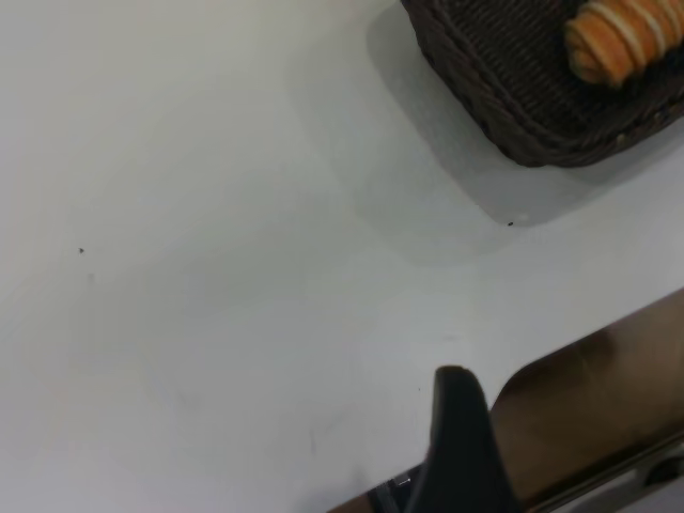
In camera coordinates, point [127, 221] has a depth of 0.468 meters.
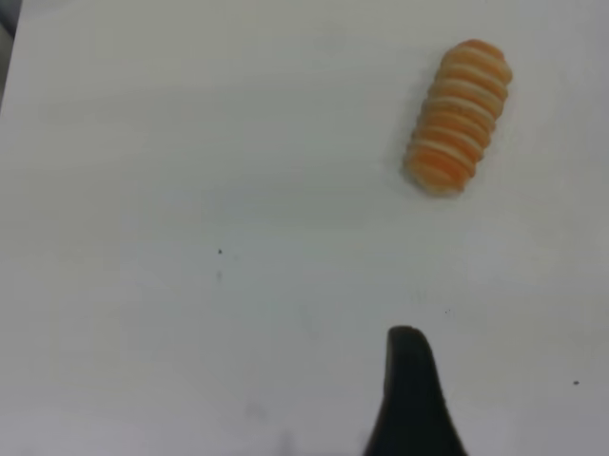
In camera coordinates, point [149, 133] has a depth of 0.540 meters.
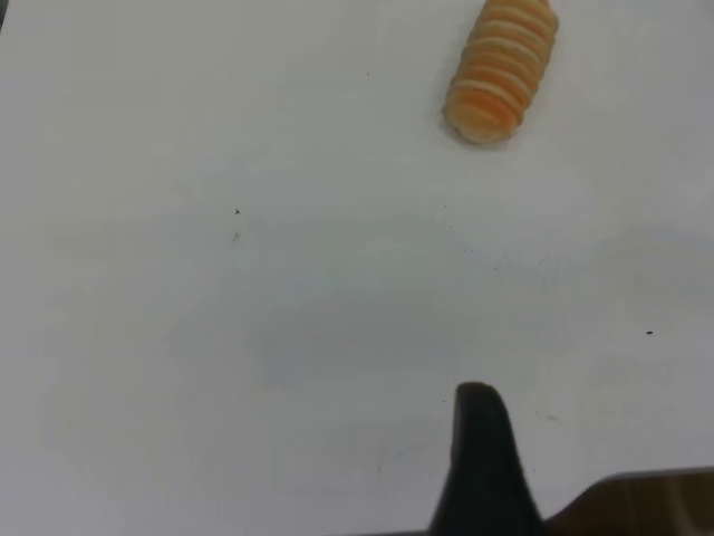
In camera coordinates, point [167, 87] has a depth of 0.563 meters.
